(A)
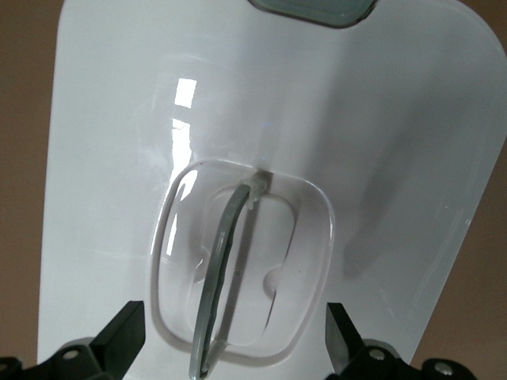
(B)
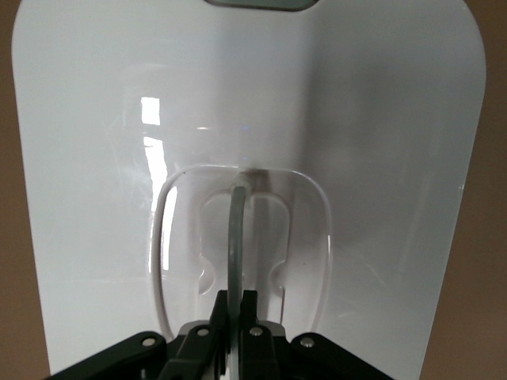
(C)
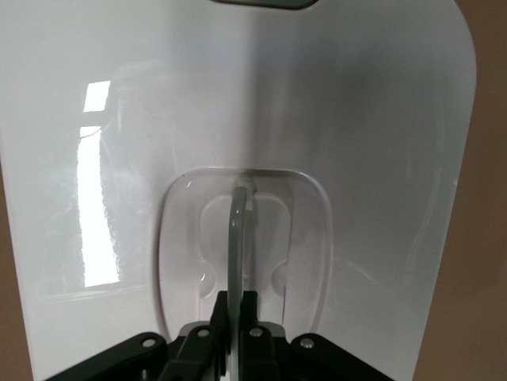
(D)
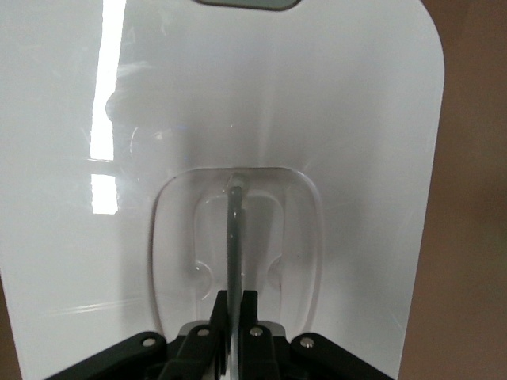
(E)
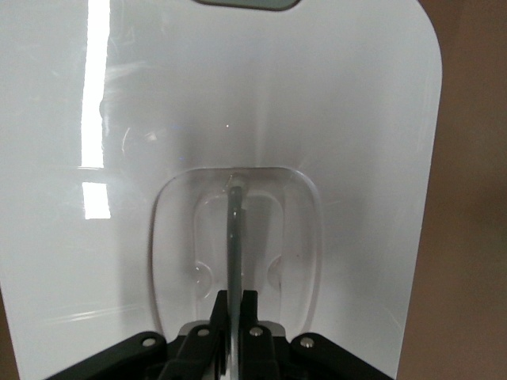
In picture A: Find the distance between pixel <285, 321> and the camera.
7.6 in.

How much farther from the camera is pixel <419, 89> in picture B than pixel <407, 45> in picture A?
1.0 in.

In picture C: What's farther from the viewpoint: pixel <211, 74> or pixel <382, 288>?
Pixel <382, 288>.

